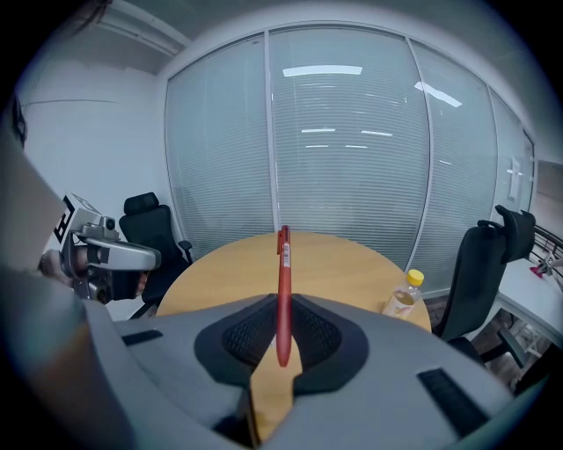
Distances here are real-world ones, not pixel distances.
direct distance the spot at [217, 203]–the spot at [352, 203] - 1.018 m
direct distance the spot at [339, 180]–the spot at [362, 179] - 0.155 m
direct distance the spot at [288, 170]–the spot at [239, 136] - 0.425 m
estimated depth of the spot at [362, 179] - 0.745 m
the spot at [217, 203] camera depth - 1.025 m
